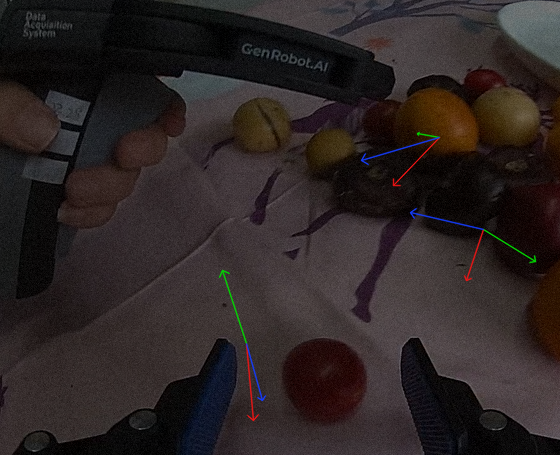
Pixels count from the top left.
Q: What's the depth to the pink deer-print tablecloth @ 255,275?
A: Maybe 7.2 inches.
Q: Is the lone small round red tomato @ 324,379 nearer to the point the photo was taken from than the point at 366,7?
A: Yes.
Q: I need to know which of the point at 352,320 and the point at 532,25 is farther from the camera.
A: Farther: the point at 532,25
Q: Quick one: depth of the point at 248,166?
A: Close to 9.7 inches.
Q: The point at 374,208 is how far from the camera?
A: Estimated at 7.0 inches.
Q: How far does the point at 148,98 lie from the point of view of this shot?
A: The point at 148,98 sits about 5.6 inches away.
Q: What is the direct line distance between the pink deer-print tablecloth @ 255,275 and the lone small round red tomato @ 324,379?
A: It comes to 2.9 inches.
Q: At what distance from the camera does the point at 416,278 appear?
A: It's about 6.3 inches away.
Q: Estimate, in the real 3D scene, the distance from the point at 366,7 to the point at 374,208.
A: The distance is about 14.4 inches.
